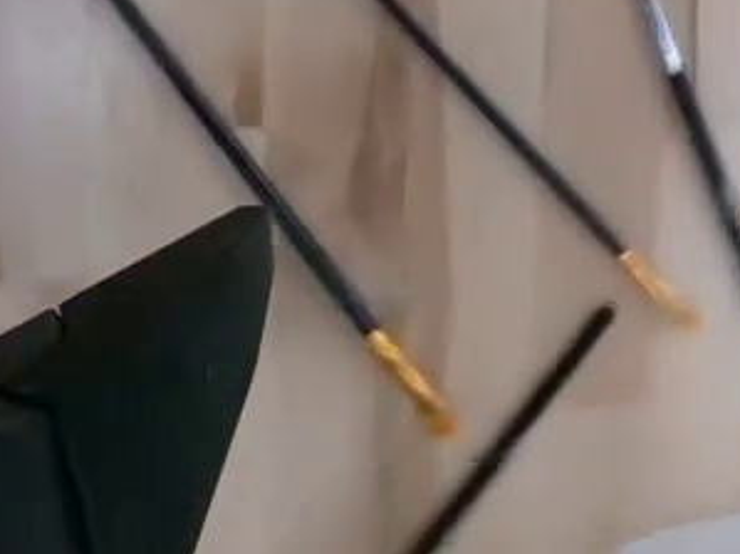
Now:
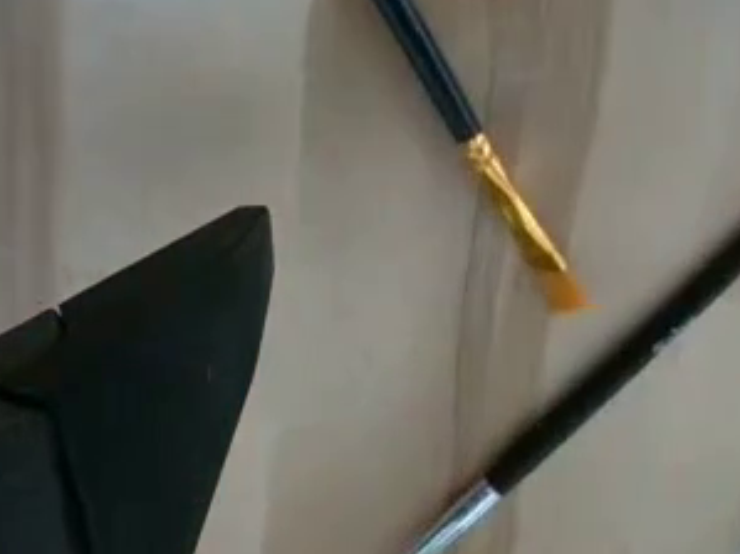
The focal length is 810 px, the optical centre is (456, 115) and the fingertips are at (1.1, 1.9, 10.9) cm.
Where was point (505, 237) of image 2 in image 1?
[401, 395]
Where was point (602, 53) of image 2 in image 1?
[448, 267]
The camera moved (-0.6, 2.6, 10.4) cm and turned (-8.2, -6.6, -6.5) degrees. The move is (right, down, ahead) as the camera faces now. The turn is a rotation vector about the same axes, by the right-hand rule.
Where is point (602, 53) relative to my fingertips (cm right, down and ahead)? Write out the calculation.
Match in image 1: (448, 267)
Lens distortion: small
Corrected for the turn = (448, 267) rotated by (8.2, 6.6, 6.5) degrees = (530, 153)
Disparity in y = 153 - 53 = 100 px
Pixels from centre = 153 - 115 = 38 px
Depth = (focal length × move down - pixels from centre × move ahead) / disparity = (810 × 2.6 - 38 × 10.4) / 100 = (2106 - 395.2) / 100 = 1710.8 / 100 = 17.1 cm
Right of the camera = (x - centre x) × depth / focal length = (602 - 456) × 17.1 / 810 = 3.1 cm
Down from the camera = (y - centre y) × depth / focal length = (53 - 115) × 17.1 / 810 = -1.3 cm
Offset = (right, down, depth) - fingertips = (3.1, -1.3, 17.1) - (1.1, 1.9, 10.9) = (2.0, -3.2, 6.2) cm
Would the fingertips close on that exact spot? no
